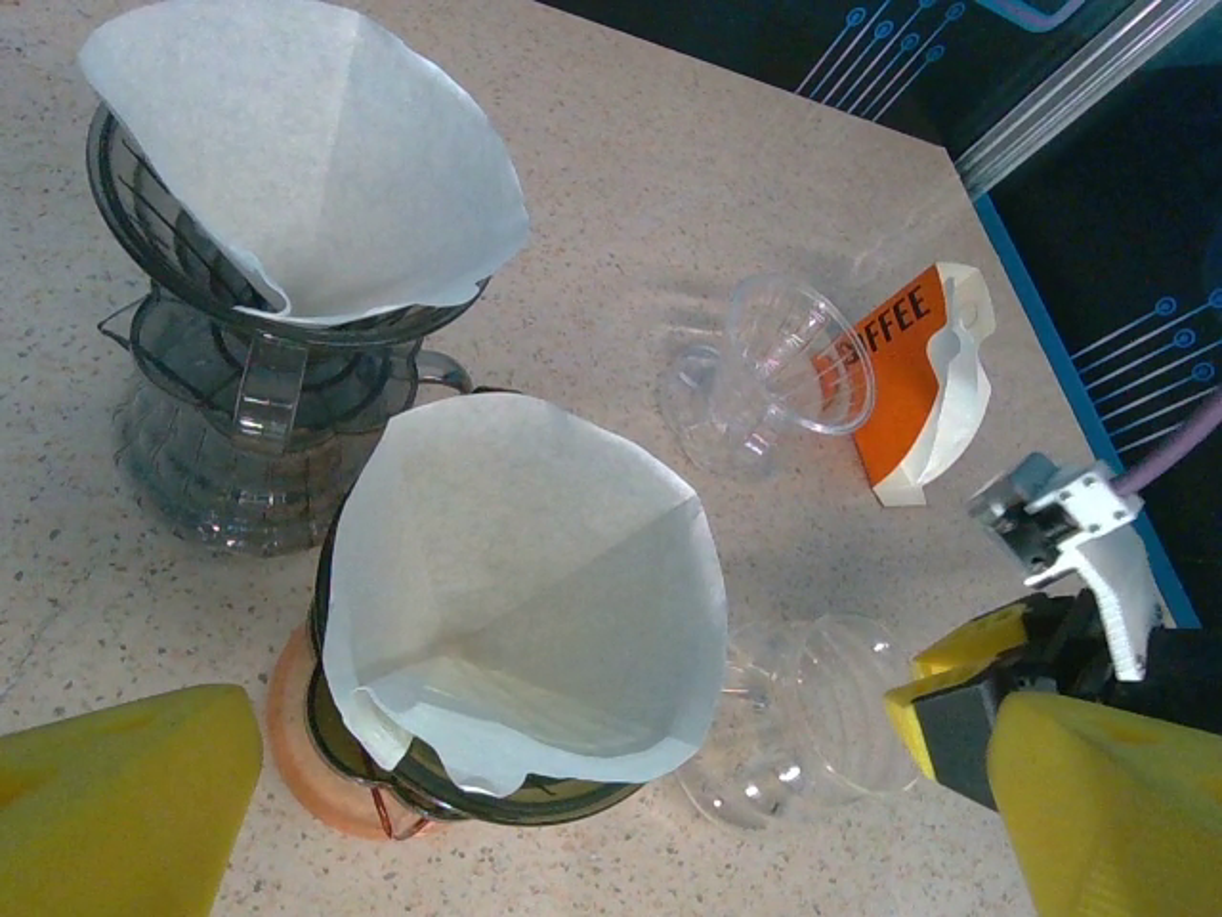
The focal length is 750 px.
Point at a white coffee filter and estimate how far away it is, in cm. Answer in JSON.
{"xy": [535, 575], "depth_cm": 22.8}
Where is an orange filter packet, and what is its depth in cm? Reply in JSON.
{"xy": [913, 373], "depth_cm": 48.9}
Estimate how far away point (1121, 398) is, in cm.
73.9
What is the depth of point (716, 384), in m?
0.465
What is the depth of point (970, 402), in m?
0.489
